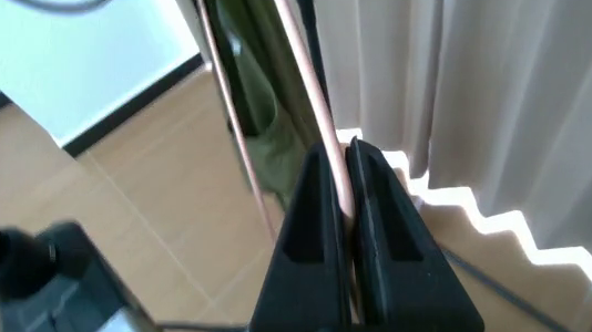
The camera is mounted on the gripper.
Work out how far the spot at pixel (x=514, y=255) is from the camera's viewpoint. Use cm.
About 97 centimetres

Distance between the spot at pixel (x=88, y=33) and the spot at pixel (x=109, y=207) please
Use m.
About 0.72 metres

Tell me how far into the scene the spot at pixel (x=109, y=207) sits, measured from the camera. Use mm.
About 1531 millimetres

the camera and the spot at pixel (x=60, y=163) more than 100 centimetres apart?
Yes

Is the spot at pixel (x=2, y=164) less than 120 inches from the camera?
Yes

